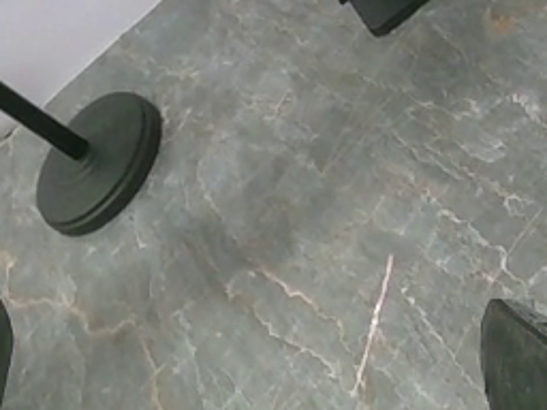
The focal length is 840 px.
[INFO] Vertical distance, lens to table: 31 cm
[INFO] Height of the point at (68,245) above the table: 0 cm
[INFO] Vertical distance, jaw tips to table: 20 cm
